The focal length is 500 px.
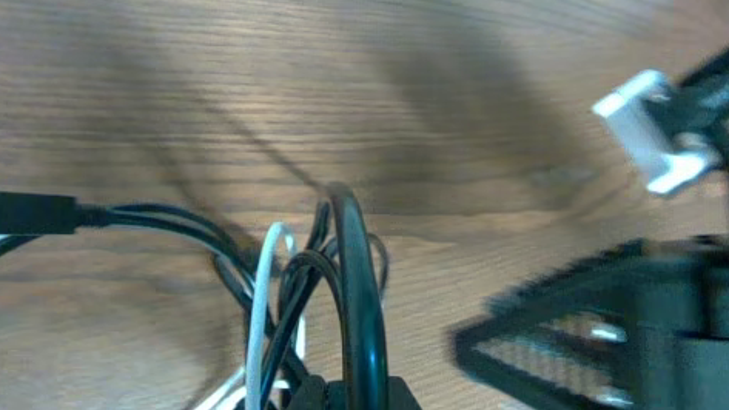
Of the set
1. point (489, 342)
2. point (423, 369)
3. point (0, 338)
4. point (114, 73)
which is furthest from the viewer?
point (423, 369)

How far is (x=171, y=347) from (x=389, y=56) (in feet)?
0.84

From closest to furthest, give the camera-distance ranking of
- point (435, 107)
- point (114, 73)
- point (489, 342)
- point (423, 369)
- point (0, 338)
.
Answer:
1. point (489, 342)
2. point (0, 338)
3. point (114, 73)
4. point (423, 369)
5. point (435, 107)

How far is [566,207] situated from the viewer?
440mm

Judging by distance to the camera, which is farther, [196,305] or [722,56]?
[196,305]

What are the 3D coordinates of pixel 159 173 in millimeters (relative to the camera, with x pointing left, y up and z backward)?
(115, 18, -278)

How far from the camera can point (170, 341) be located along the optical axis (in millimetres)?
257

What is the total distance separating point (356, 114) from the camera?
0.36 m

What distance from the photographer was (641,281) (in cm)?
15.1

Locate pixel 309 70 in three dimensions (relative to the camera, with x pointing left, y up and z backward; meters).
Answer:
(0.038, 0.092, -0.347)

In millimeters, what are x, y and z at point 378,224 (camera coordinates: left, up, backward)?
(-9, -13, -340)

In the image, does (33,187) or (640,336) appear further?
(33,187)

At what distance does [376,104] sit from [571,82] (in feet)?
0.76

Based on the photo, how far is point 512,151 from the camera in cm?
42.5

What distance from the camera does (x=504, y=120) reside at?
0.43 metres

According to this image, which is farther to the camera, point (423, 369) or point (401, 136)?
point (401, 136)

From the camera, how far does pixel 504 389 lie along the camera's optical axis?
0.605 feet

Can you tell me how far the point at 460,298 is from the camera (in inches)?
14.03

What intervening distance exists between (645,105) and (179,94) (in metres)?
0.24

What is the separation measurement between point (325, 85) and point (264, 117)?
0.180 feet

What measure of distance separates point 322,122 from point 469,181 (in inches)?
4.95

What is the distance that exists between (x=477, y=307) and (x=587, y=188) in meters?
0.18

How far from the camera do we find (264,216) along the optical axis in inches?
11.86
